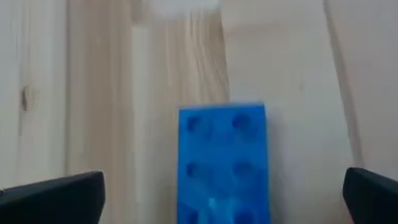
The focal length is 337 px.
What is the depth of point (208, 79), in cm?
14.3
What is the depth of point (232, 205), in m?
0.111
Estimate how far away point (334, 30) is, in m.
0.135
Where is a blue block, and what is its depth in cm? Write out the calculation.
Location: (222, 195)
Opposite edges: (176, 201), (268, 201)
Size in pixels = 268 − 176 = 92 px
Physical size ≈ 3.1 cm
Distance from the camera = focal length × physical size ÷ size in pixels = 337 × 3.1 ÷ 92 = 11.4 cm
